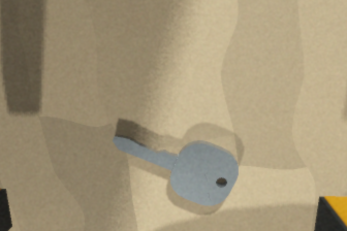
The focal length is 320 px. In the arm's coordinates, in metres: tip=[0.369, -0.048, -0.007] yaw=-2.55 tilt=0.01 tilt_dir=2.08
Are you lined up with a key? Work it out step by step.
Key: pixel (190, 168)
Spot straight below the gripper: (165, 186)
Gap right in the picture ≈ 0.009 m
Gap up in the picture ≈ 0.008 m
Picture right, in the arm's axes = (cos(yaw), sin(yaw)) = (cos(-2.55), sin(-2.55)) = (-0.830, -0.558)
Picture up, in the arm's axes = (-sin(yaw), cos(yaw)) = (0.558, -0.830)
Move = gap right × picture right + gap up × picture up = 0.009 × (-0.830, -0.558) + 0.008 × (0.558, -0.830) = (-0.003, -0.012) m
New position = tip + move = (0.369, -0.048) + (-0.003, -0.012) = (0.366, -0.060) m
Length of the move = √((-0.003)² + (-0.012)²) = 0.012 m
Lined up (within 0.02 m)? 0.012 < 0.02, so yes
